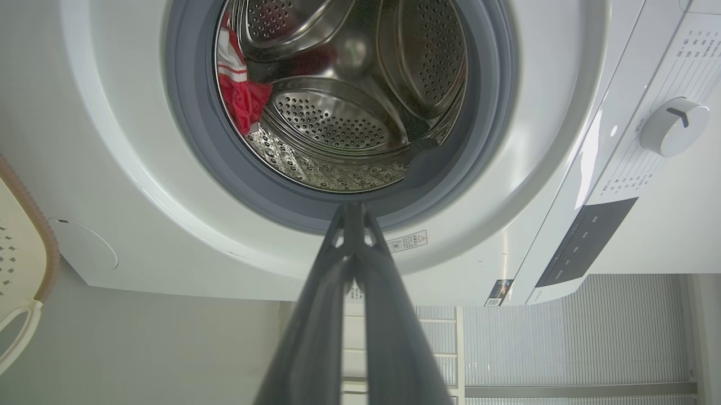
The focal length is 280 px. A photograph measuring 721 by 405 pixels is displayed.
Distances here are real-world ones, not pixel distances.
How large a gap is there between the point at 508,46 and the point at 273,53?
509mm

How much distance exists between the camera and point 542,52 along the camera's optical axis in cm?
24.3

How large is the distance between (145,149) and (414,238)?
1.139 feet

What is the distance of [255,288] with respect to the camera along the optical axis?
0.428 meters

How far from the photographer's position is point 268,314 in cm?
137.2

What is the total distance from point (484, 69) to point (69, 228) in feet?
1.847

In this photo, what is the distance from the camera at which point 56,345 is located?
43.1 cm

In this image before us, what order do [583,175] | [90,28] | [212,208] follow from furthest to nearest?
[212,208], [583,175], [90,28]

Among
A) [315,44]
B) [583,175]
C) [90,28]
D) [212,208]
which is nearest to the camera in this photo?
[90,28]

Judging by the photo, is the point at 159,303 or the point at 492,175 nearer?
the point at 492,175

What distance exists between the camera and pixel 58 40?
23.4 cm

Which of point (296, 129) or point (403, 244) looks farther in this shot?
point (296, 129)

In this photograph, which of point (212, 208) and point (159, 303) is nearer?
point (212, 208)

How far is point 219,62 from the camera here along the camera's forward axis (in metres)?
0.345

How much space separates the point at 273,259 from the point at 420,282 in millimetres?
216

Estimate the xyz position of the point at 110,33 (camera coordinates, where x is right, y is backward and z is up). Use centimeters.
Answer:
(-23.1, -24.7, 15.2)

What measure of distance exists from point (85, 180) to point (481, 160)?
1.525 feet

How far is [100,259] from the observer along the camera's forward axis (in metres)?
0.412

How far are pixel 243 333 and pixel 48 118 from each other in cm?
105.0

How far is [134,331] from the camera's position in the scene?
1.948 feet

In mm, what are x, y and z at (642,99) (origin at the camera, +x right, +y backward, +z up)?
(269, -249, 91)

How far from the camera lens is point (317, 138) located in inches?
28.32

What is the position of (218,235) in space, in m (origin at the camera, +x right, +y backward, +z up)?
(-0.192, -0.382, -0.056)
